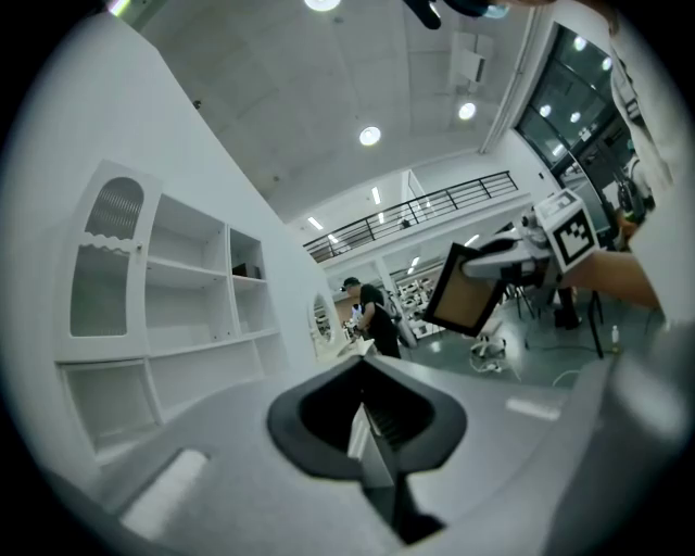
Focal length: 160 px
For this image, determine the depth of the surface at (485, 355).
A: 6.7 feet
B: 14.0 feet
A
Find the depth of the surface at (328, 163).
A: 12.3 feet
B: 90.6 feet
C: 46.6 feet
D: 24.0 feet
A
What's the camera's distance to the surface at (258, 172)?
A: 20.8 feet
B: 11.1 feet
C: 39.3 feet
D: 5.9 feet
B
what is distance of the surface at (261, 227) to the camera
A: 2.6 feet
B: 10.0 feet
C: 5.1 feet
C
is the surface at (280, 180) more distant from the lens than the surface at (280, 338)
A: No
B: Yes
B
